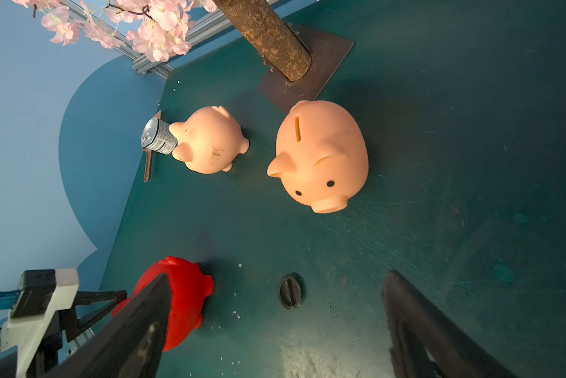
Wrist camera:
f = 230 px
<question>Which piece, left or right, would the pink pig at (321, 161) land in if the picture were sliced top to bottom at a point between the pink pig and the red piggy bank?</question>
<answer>right</answer>
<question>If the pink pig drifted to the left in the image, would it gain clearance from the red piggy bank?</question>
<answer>no</answer>
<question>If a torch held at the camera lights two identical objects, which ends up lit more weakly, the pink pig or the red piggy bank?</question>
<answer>the red piggy bank</answer>
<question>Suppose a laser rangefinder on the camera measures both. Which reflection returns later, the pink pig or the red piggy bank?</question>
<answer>the red piggy bank</answer>
